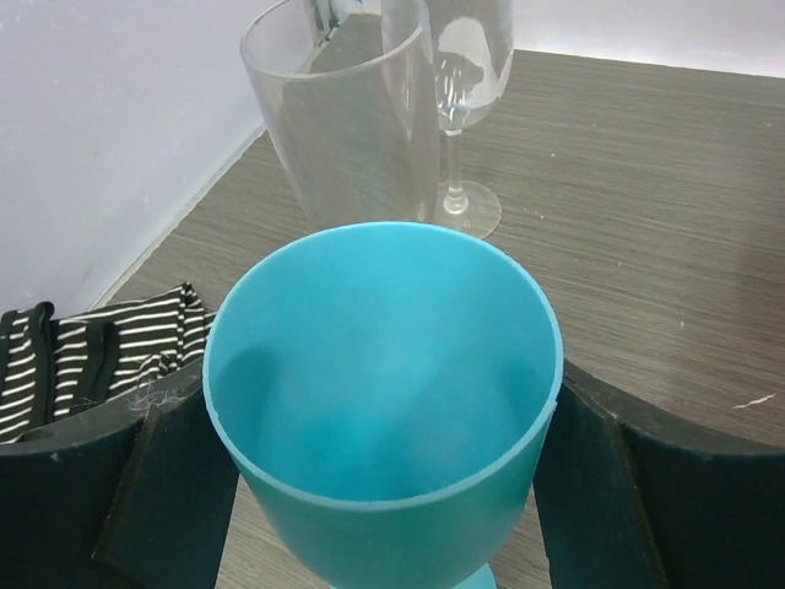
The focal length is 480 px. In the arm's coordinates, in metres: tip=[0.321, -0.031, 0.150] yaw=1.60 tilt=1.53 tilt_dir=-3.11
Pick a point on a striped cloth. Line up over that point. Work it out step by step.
Striped cloth: pixel (61, 365)
Spot straight below the gripper: (385, 351)
Error right in the image ≈ -0.229 m
Error up in the image ≈ 0.078 m (as if seen from straight overhead; perspective puts the point's pixel below the landing spot)
Image right, in the arm's axes = (cos(yaw), sin(yaw)) = (cos(1.60), sin(1.60)) = (-0.029, 1.000)
Image up, in the arm's axes = (-sin(yaw), cos(yaw)) = (-1.000, -0.029)
Move = error right × image right + error up × image up = -0.229 × (-0.029, 1.000) + 0.078 × (-1.000, -0.029) = (-0.071, -0.231) m
Goal = tip + move = (0.321, -0.031) + (-0.071, -0.231) = (0.250, -0.262) m
Distance to move = √((-0.071)² + (-0.231)²) = 0.242 m
Lined up already (within 0.02 m)? 0.242 ≥ 0.02, so no
